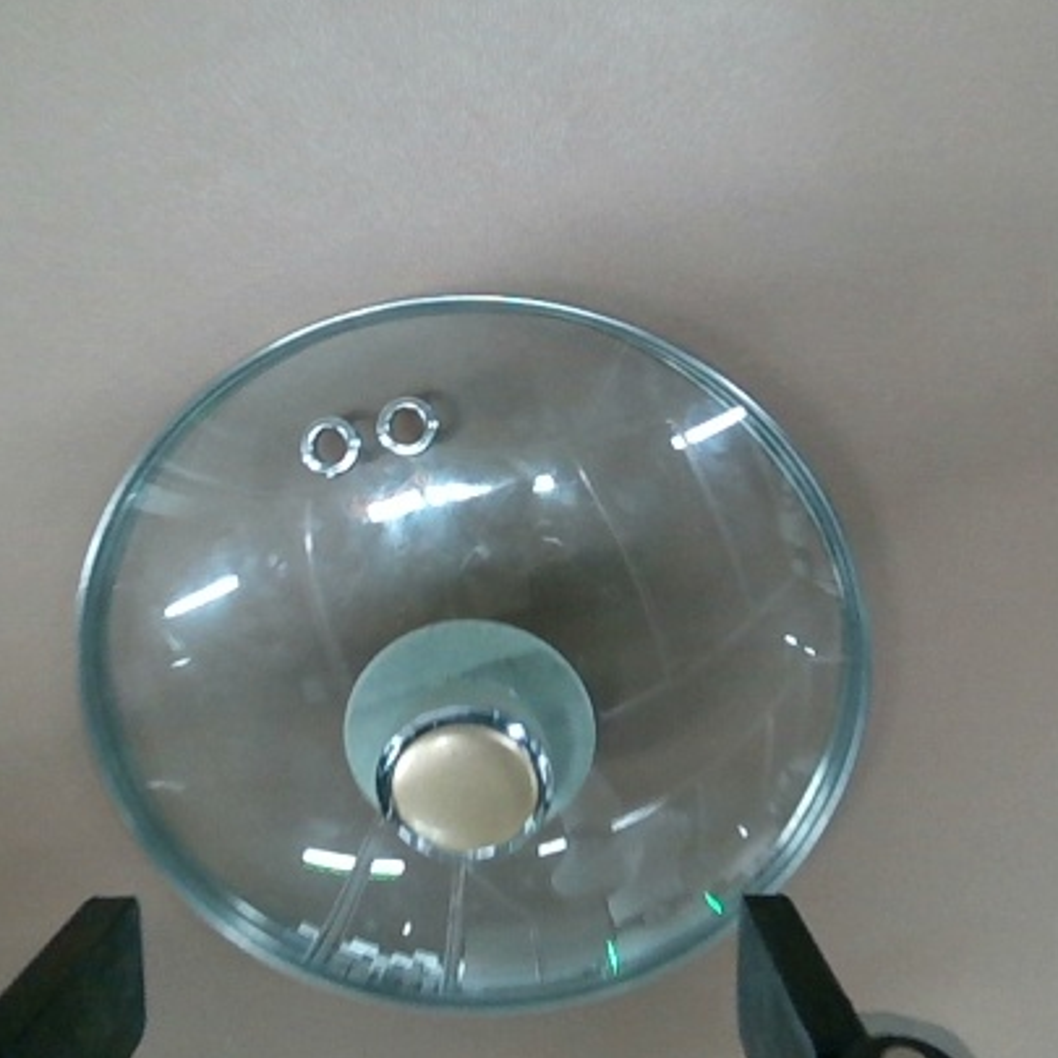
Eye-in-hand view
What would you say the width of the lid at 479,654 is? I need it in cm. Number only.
24
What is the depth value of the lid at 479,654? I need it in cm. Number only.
28
